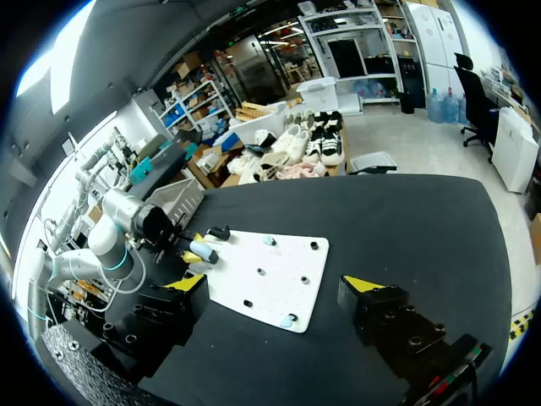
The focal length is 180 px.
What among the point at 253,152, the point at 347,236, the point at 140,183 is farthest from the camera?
the point at 140,183

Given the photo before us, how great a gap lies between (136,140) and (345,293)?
5.164 metres

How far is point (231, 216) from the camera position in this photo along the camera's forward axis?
0.447 m

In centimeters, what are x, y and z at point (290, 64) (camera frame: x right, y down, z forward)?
(48.6, -448.3, 402.7)

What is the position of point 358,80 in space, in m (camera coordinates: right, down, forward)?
(1.350, -2.106, 2.037)

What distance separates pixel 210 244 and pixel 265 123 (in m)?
0.971

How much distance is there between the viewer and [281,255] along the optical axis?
0.999ft

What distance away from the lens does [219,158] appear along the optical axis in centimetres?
192.9

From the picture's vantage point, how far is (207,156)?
1853mm

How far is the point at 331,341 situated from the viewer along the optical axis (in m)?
0.186

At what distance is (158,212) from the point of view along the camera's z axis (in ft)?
1.044

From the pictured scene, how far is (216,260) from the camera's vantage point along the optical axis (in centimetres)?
34.6

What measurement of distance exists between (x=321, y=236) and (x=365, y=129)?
220.8 centimetres

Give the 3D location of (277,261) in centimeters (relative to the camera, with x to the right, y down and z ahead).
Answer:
(0.6, 8.5, 29.9)

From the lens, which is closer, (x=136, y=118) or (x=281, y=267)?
(x=281, y=267)

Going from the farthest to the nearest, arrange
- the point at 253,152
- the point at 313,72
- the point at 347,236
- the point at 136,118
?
the point at 313,72 > the point at 136,118 > the point at 253,152 > the point at 347,236

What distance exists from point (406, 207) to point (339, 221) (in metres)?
0.135

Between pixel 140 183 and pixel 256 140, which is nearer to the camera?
pixel 256 140

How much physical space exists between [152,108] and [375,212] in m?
5.586

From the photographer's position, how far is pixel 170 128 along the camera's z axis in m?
3.966

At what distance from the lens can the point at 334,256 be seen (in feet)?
0.888

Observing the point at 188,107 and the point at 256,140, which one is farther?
the point at 188,107

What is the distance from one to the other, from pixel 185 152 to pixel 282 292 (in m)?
1.552
